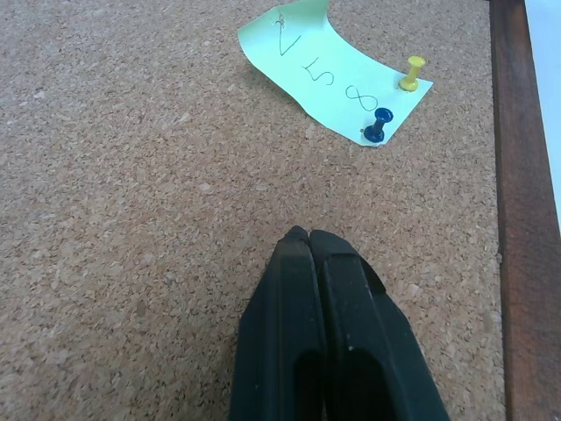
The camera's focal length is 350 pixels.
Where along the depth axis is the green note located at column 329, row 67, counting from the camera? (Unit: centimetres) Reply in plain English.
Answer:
Measured from the camera, the green note located at column 329, row 67 is 15.6 centimetres away.
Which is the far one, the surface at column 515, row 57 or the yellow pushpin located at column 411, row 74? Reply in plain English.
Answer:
In this photo, of the surface at column 515, row 57 and the yellow pushpin located at column 411, row 74, the more distant one is the surface at column 515, row 57.
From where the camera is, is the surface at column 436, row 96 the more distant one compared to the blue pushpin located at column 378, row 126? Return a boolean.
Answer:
true
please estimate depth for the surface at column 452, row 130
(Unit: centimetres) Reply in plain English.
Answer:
The surface at column 452, row 130 sits 13.8 centimetres from the camera.
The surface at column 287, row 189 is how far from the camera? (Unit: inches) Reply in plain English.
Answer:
The distance between the lens and the surface at column 287, row 189 is 4.7 inches.
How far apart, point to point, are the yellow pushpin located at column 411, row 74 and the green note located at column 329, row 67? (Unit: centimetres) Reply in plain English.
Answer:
The real-world distance between the yellow pushpin located at column 411, row 74 and the green note located at column 329, row 67 is approximately 3.6 centimetres.
